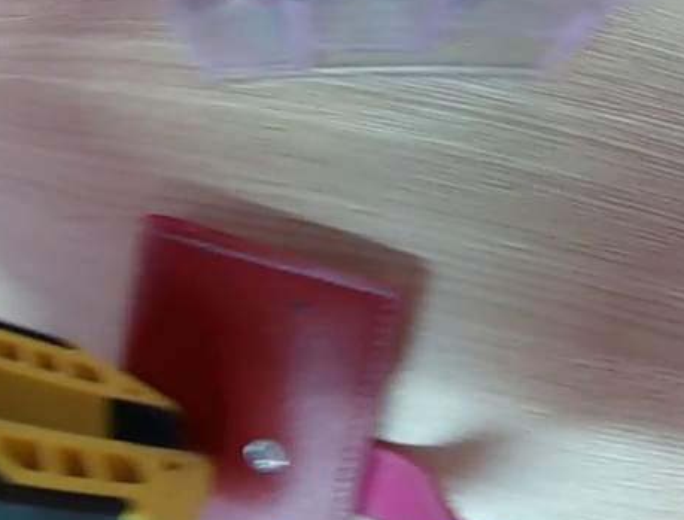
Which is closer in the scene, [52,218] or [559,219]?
[559,219]

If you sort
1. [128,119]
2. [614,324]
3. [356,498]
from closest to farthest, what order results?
[614,324], [356,498], [128,119]

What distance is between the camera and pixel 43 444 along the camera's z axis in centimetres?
11.4

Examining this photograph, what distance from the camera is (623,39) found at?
0.136 meters

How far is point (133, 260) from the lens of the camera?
0.184 metres

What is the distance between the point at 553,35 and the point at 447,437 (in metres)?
0.104

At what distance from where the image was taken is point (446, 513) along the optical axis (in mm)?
149

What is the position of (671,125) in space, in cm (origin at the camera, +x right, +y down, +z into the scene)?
(7.9, -3.2, 13.2)

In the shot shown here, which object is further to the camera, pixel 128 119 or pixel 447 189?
pixel 128 119

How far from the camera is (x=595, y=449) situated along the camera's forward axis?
0.460ft

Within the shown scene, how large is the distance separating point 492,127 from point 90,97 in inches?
5.07

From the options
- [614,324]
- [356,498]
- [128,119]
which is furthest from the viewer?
[128,119]

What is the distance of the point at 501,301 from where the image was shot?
148mm

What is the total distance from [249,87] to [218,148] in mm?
19

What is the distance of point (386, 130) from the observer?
157 millimetres

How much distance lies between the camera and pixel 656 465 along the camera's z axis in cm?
13.5

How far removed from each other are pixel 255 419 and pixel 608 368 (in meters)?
0.093

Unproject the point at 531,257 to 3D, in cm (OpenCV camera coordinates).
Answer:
(4.5, -0.1, 14.5)

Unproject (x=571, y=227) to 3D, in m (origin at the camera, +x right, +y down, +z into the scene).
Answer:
(0.054, -0.008, 0.142)

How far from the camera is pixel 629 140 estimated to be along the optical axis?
0.136 metres

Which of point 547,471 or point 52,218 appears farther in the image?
point 52,218

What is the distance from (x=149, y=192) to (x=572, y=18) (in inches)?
5.06

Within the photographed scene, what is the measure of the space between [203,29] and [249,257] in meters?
0.070
